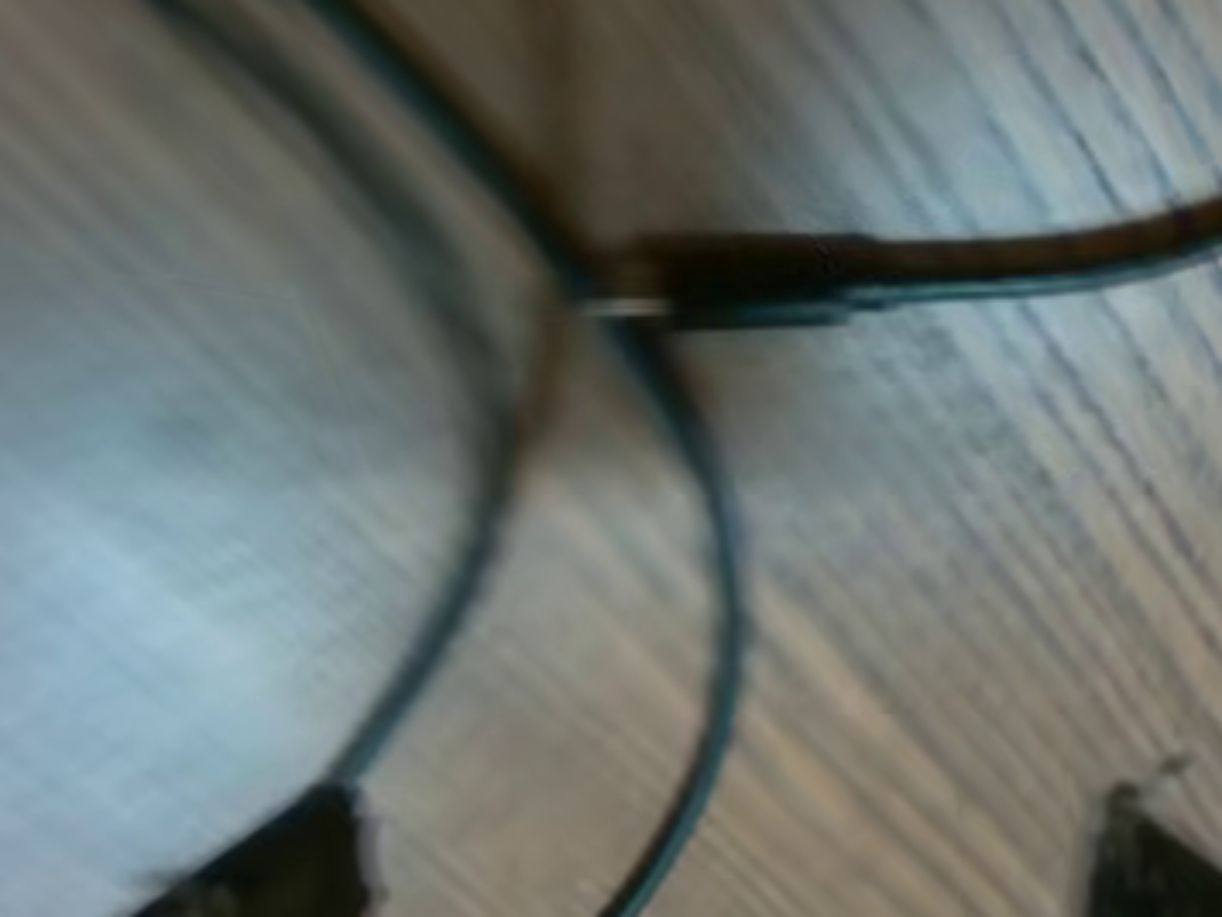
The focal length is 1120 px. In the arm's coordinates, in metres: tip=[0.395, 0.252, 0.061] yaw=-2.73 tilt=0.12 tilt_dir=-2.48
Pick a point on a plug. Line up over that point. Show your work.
Plug: at (736, 283)
Spot straight below the gripper: (677, 504)
Error right in the picture ~ 0.007 m
Error up in the picture ~ 0.032 m
Picture right, in the arm's axes = (cos(yaw), sin(yaw)) = (cos(-2.73), sin(-2.73)) = (-0.916, -0.400)
Picture up, in the arm's axes = (-sin(yaw), cos(yaw)) = (0.400, -0.916)
Move = error right * picture right + error up * picture up = 0.007 * (-0.916, -0.400) + 0.032 * (0.400, -0.916) = (0.006, -0.032) m
Target = tip + move = (0.395, 0.252) + (0.006, -0.032) = (0.401, 0.220) m
Distance to move = sqrt(0.006**2 + (-0.032)**2) = 0.033 m
Already lined up (within 0.02 m)? 0.033 >= 0.02, so no
